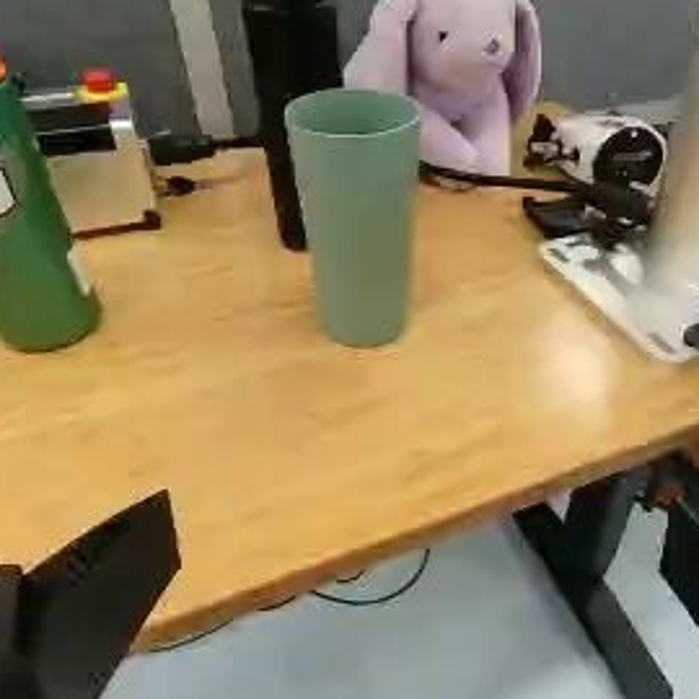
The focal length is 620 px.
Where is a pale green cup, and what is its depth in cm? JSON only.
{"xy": [355, 141], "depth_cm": 35.9}
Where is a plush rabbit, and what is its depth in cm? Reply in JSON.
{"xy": [454, 42], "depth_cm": 59.6}
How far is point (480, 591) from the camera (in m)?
1.007
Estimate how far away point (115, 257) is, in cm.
56.4
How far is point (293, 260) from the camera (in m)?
0.563
